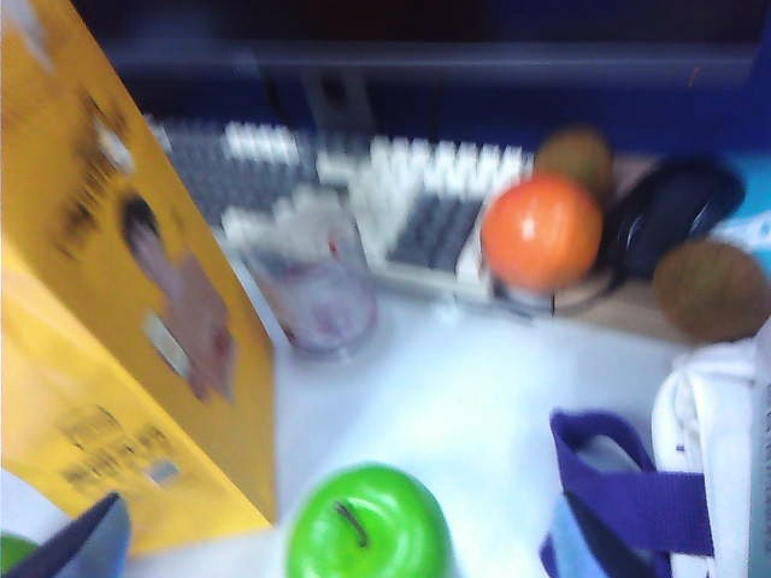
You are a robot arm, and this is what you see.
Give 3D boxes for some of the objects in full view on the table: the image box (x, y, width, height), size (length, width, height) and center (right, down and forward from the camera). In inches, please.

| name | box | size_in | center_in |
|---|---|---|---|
| clear plastic cup | [241, 208, 136, 147] | [3.0, 3.0, 3.4] | [-1.9, -0.1, 15.7] |

